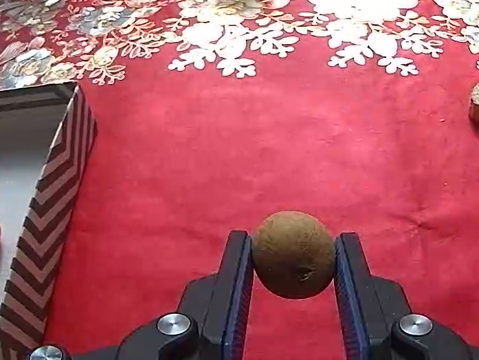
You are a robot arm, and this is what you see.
### Is the width of the round brown longan small enough for fingers that open to 1 cm?
A. Yes
B. No
B.

### To move the striped box at (49, 178) onto the spot where the round brown longan at (295, 255) is, which way and how far in camera left/right, up/down and forward/back?
A. 11.3 cm left, 1.3 cm down, 6.6 cm back
B. 11.3 cm right, 1.3 cm down, 6.6 cm back
B.

